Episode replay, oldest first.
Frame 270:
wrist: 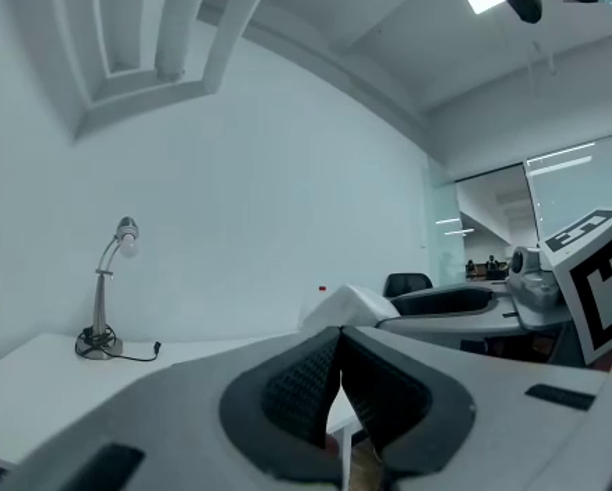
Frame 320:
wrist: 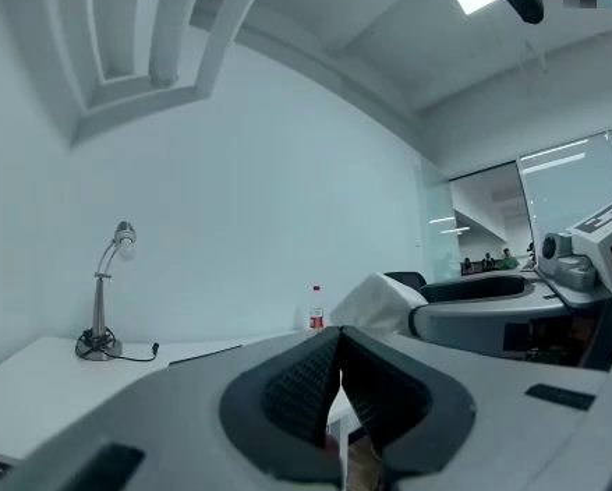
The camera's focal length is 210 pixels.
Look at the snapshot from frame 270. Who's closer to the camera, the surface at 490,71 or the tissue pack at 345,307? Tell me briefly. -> Pretty sure it's the tissue pack at 345,307.
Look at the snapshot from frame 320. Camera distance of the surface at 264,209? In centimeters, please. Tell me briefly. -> I'd say 101cm.
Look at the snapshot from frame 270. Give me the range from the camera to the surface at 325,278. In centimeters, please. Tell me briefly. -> About 112cm from the camera.
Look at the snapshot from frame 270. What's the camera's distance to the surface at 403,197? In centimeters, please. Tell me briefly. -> Around 158cm.
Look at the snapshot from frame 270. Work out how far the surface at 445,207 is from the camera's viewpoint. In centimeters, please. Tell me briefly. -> Approximately 197cm.
